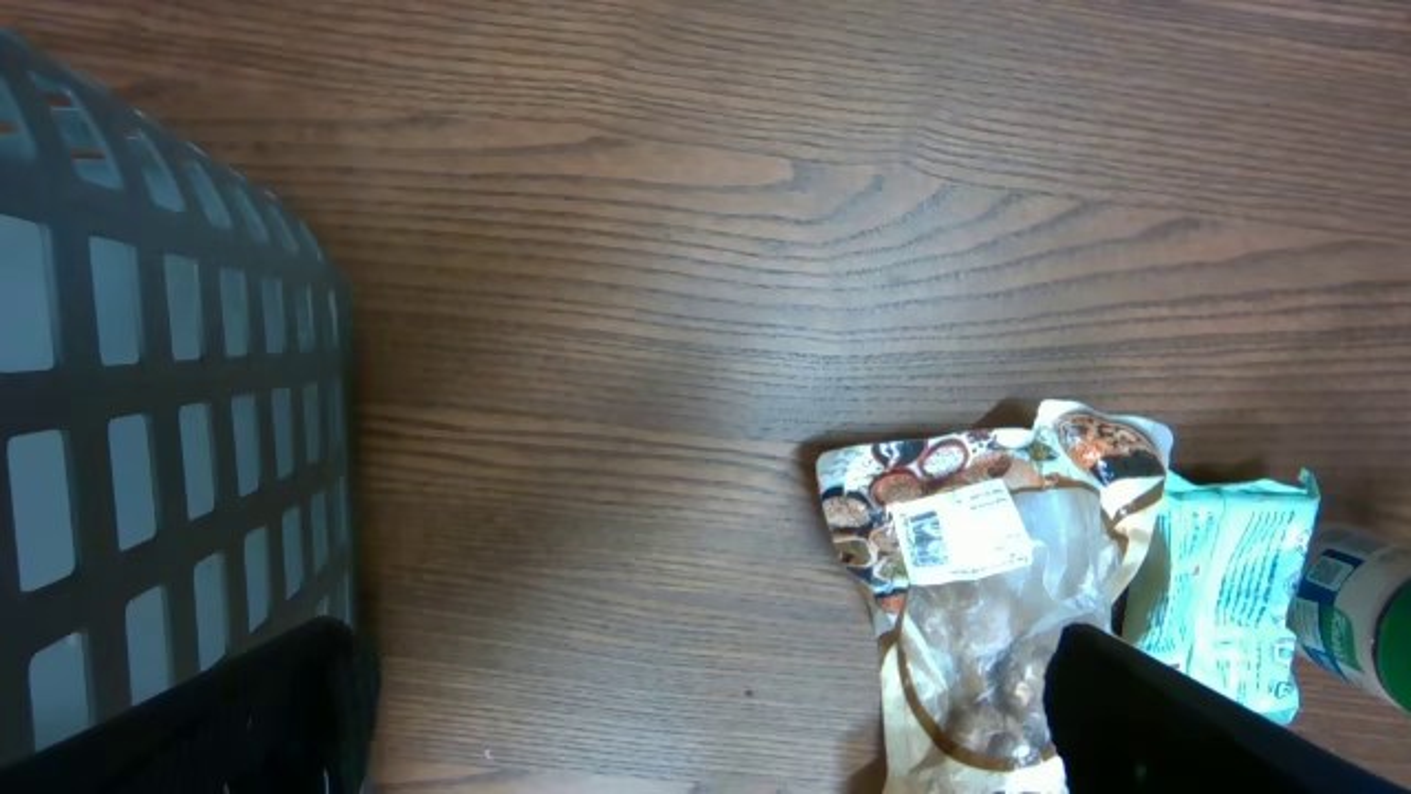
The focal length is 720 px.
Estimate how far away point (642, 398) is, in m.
0.316
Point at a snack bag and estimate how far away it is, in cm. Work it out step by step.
Position in the image: (1218, 581)
Edges: (1134, 581), (1292, 597)
Size in the image = sqrt((1292 - 1134)^2 + (597 - 581)^2) = 159 px
Actual size: about 6.6 cm
Distance = focal length * actual size / size in the image = 720 * 6.6 / 159 = 29.9 cm
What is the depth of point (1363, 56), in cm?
32.1
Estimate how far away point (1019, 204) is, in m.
0.318
